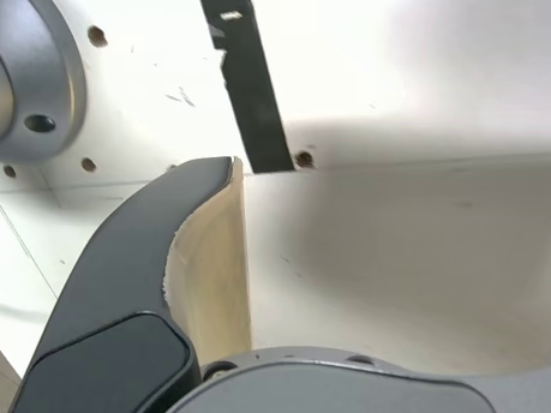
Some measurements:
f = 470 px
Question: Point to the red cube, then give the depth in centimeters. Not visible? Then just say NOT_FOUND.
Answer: NOT_FOUND

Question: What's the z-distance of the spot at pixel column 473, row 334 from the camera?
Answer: 23.4 cm.

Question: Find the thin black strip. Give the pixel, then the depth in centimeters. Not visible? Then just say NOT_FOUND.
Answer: column 239, row 49, 18.4 cm

